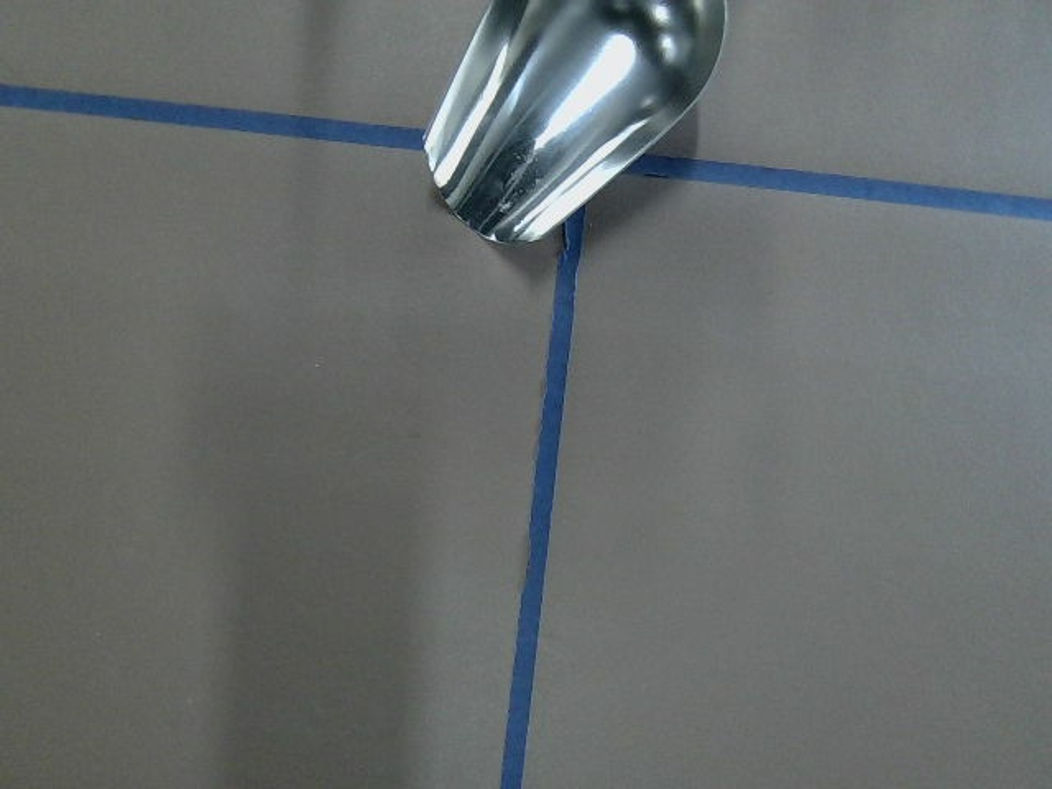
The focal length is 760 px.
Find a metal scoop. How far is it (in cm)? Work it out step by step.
Pixel: (567, 86)
Edges: (433, 120), (676, 120)
Apparent span = 676 − 433 = 243 px
Actual span ≈ 10.8 cm
Depth = focal length × actual span / apparent span = 760 × 10.8 / 243 = 33.8 cm
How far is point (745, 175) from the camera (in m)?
0.359
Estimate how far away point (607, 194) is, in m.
0.359
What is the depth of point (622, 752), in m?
0.361
